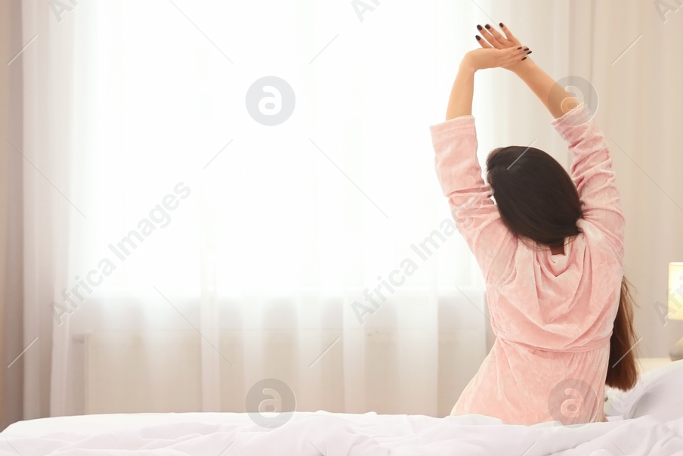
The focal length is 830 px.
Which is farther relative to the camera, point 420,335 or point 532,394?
point 420,335

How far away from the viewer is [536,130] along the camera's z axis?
3.54m

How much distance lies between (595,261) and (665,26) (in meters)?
1.98

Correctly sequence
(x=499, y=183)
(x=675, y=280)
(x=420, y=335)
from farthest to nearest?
(x=420, y=335), (x=675, y=280), (x=499, y=183)

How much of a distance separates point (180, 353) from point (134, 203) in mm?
654

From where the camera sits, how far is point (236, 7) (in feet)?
11.7

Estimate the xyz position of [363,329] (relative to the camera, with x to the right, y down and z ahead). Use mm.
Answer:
(97, 430, 3537)

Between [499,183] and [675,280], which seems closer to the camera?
[499,183]

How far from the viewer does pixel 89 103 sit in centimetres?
357

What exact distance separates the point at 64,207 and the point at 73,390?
76 cm

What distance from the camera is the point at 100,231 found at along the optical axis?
11.8 feet

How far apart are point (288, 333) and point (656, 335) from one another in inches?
64.0

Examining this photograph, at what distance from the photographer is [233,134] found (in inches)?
140

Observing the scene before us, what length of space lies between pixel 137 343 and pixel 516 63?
2.07 m

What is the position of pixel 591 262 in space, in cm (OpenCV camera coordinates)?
(61, 8, 199)

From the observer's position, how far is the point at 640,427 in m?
1.77

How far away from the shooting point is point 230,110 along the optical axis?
3.55 meters

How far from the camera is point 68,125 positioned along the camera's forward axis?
355 centimetres

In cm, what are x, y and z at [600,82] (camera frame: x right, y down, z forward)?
(112, -63, 356)

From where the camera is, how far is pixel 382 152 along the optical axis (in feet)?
11.7

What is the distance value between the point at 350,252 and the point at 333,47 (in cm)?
87

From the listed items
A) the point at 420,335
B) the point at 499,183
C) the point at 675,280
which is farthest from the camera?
the point at 420,335

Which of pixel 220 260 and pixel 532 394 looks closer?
pixel 532 394
